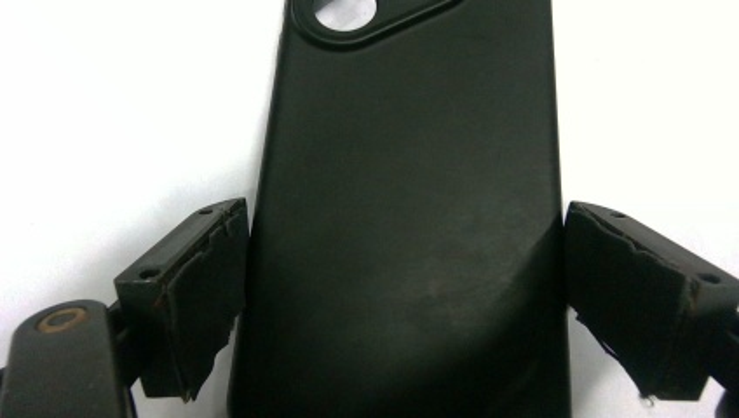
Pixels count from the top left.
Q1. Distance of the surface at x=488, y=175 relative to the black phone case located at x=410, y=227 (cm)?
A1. about 2.2 centimetres

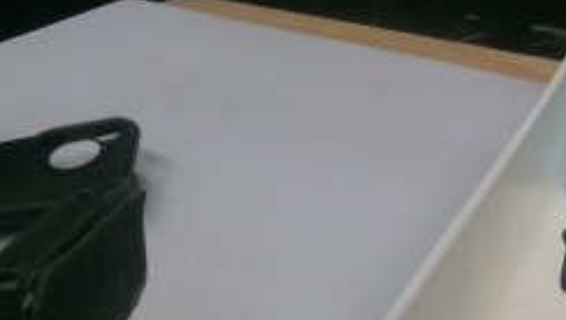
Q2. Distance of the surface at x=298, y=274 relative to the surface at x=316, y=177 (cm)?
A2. about 8.2 centimetres

